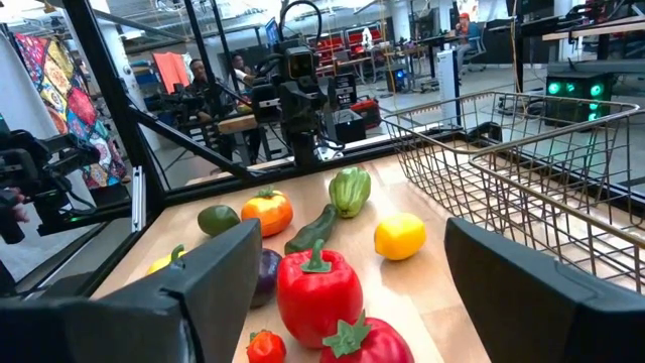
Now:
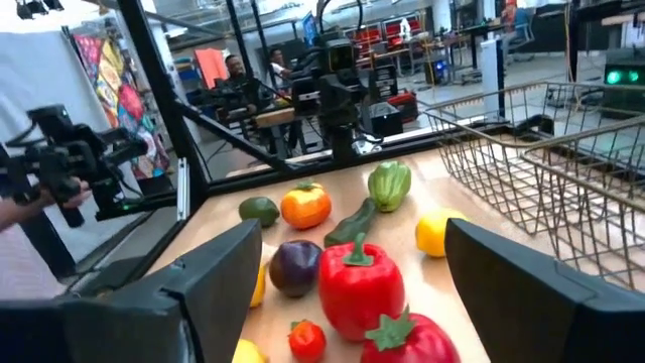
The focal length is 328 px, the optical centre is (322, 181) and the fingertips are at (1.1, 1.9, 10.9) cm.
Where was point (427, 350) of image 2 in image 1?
[382, 353]
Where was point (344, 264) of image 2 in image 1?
[302, 272]
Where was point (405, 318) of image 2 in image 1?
[361, 322]
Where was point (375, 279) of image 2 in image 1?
[333, 286]
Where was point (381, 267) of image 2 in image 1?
[339, 273]
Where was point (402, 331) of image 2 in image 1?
[358, 336]
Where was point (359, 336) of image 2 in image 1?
[317, 343]
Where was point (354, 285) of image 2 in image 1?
[312, 292]
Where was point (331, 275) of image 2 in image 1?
[289, 283]
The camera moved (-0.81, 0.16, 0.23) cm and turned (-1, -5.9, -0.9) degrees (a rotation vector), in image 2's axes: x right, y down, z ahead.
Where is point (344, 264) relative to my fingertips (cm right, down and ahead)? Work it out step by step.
In image 1: (302, 272)
Lens distortion: small, but the point shifts too little to triangulate reliably
Depth ≈ 29.3 cm
Right of the camera = (x - centre x) * depth / focal length = (344 - 322) * 29.3 / 328 = 2.0 cm
Down from the camera = (y - centre y) * depth / focal length = (264 - 181) * 29.3 / 328 = 7.4 cm
Offset = (right, down, depth) - fingertips = (2.0, 7.4, 29.3) - (1.1, 1.9, 10.9) = (0.9, 5.5, 18.4) cm
Between the fingers? no
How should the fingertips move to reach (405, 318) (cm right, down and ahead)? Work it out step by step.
In image 1: (361, 322)
Lens distortion: small
With the camera's turn undone = (361, 322) rotated by (1, 5.9, 0.9) degrees = (393, 319)
Disparity in x = 393 - 405 = -12 px
Pixels from centre = 393 - 322 = 71 px
Depth = (focal length * move right - pixels from centre * move ahead) / disparity = (328 * (-0.81) - 71 * 0.23) / (-12) = (-265.68 - 16.33) / (-12) = -282.01 / (-12) = 23.5 cm
Right of the camera = (x - centre x) * depth / focal length = (405 - 322) * 23.5 / 328 = 5.9 cm
Down from the camera = (y - centre y) * depth / focal length = (318 - 181) * 23.5 / 328 = 9.8 cm
Offset = (right, down, depth) - fingertips = (5.9, 9.8, 23.5) - (1.1, 1.9, 10.9) = (4.8, 7.9, 12.6) cm
Between the fingers? no
